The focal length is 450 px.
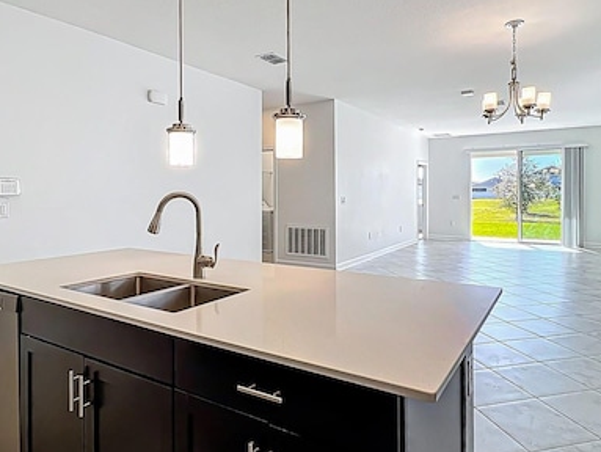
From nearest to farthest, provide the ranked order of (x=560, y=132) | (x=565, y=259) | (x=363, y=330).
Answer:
(x=363, y=330)
(x=565, y=259)
(x=560, y=132)

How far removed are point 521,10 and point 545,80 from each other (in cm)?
267

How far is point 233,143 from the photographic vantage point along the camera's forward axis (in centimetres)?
556

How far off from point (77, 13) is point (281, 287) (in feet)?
9.59

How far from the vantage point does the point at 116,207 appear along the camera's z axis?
4.15 m

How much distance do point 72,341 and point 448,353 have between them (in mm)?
1273

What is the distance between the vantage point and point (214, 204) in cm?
531

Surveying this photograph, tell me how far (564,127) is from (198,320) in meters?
10.4

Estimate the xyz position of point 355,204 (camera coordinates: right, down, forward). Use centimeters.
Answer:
(94, -38, 764)

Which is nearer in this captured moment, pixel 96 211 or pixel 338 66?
pixel 96 211

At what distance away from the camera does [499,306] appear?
4.87 m

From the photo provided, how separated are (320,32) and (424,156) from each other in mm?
7894

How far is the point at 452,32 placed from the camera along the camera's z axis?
372 centimetres

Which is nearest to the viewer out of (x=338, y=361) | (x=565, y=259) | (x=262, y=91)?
(x=338, y=361)

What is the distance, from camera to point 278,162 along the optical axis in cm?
759

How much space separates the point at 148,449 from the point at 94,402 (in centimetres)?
28

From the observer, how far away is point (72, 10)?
3356 millimetres

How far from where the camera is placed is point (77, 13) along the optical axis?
3414mm

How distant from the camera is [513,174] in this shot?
10.3 metres

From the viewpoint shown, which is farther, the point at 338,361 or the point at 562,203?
the point at 562,203

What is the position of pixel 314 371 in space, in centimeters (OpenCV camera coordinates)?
(3, 33, 106)

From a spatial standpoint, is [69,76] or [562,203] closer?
[69,76]

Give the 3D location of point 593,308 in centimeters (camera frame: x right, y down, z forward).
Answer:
(312, 86, 482)
